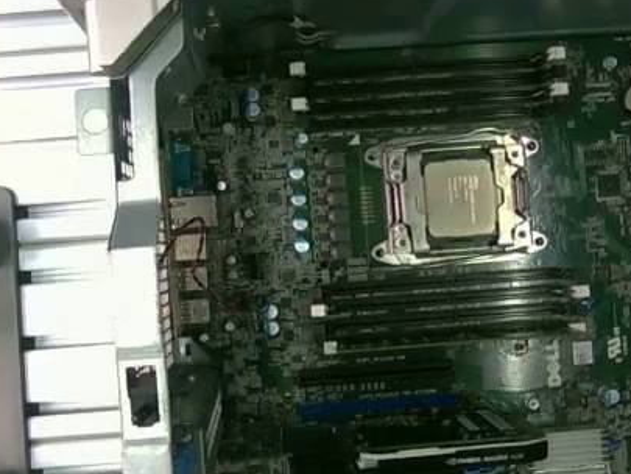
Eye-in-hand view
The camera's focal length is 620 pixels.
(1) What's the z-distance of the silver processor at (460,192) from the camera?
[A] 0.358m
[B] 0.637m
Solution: A
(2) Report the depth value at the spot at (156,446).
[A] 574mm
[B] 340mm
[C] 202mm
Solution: C
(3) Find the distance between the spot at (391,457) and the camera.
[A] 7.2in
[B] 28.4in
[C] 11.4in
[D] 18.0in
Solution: C
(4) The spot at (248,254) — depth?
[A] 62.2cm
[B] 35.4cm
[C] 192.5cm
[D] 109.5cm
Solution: B
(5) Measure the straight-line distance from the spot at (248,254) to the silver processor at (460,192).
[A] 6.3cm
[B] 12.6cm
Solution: B
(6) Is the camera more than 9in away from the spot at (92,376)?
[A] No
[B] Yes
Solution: B
